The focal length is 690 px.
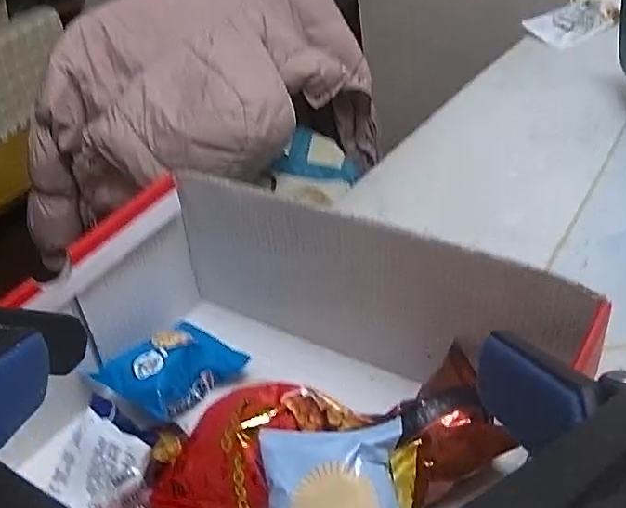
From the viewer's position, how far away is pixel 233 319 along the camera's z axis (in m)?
0.480

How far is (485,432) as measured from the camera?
1.067 feet

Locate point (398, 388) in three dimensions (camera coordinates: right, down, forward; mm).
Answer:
(53, 83, 416)

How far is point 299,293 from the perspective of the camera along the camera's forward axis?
0.436 m

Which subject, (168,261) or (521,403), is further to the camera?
(168,261)

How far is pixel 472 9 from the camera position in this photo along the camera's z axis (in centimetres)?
119.3

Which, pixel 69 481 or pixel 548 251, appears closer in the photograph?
pixel 69 481

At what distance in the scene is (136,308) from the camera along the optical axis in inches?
17.37

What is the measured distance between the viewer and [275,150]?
1.023 meters

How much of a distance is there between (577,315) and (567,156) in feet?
1.044

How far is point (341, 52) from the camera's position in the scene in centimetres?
111.5

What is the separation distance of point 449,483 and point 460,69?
3.573 feet

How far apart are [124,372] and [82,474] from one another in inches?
2.84

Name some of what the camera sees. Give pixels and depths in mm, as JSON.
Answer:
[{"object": "red bag", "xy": [226, 453], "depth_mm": 316}, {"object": "white printed packet", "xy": [86, 462], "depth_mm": 351}, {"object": "red-and-white cardboard box", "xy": [356, 267], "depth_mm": 395}, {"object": "pink jacket", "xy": [189, 82], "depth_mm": 997}, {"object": "light blue packet", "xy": [328, 481], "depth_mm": 273}, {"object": "brown foil packet", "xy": [458, 425], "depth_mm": 325}]

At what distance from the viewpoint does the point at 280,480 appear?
0.279 meters

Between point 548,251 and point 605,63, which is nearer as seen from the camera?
point 548,251

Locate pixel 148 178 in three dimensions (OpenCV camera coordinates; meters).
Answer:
(-0.245, -0.110, 1.006)

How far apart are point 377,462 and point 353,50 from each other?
37.17 inches
